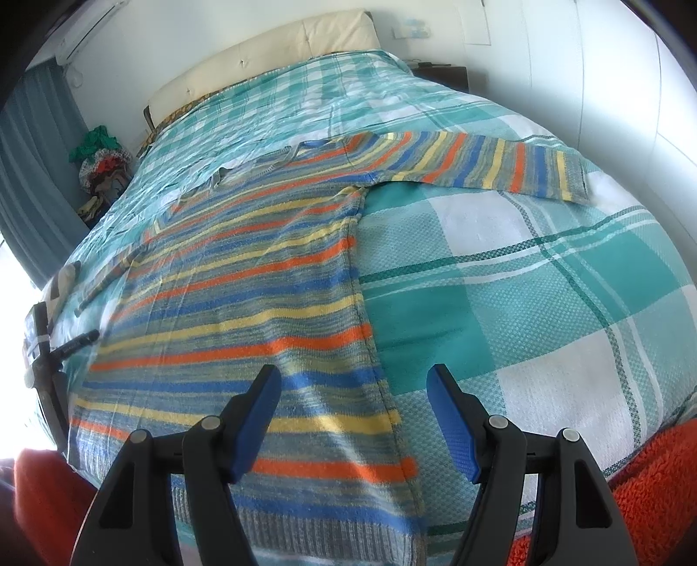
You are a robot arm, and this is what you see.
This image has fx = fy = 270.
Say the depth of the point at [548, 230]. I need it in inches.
6.7

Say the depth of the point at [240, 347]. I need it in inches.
7.1

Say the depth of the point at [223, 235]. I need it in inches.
11.3

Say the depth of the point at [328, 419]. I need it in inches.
5.2

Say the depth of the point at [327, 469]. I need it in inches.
4.6

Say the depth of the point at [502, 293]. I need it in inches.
6.1

